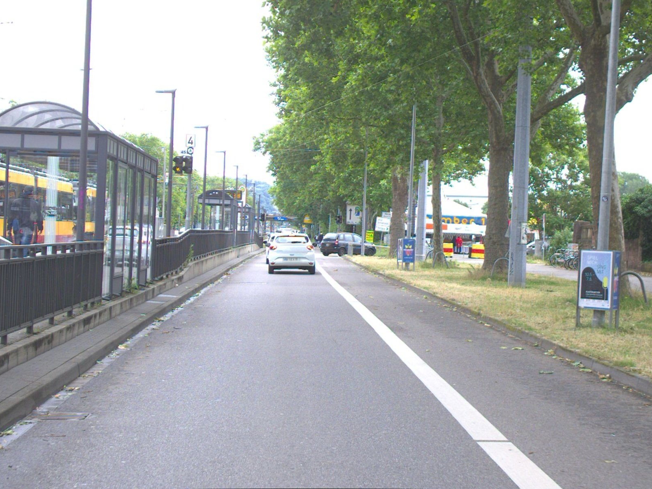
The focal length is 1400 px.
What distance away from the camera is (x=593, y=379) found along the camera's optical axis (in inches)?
594

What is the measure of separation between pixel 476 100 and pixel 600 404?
3914cm

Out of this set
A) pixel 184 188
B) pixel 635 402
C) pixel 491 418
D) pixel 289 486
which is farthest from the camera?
pixel 184 188

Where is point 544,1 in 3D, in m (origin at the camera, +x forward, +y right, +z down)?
(35.33, 5.52, -6.11)

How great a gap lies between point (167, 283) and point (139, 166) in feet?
19.6

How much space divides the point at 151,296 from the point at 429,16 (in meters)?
11.9

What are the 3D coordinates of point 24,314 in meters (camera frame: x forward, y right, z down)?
(13.95, -3.02, 0.70)

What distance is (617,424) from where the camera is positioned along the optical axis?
455 inches

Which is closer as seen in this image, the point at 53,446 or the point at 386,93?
the point at 53,446

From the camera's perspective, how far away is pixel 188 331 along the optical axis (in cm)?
2094

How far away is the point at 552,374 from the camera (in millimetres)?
15645

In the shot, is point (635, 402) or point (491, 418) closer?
point (491, 418)

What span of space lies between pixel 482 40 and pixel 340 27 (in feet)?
46.9

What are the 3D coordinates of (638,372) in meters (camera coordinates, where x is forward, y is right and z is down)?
(14.54, 3.24, 1.32)

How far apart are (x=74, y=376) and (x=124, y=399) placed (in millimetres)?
907

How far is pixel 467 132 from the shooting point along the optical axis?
59798 millimetres

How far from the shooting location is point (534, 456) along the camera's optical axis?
9746 millimetres

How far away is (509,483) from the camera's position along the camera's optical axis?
8.60m

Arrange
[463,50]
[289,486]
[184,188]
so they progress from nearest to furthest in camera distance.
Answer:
1. [289,486]
2. [184,188]
3. [463,50]

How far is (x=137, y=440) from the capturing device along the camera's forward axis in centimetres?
1036

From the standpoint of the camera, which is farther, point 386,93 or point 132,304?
point 386,93

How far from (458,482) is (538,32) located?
25.7m

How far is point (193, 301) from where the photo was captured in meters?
29.3
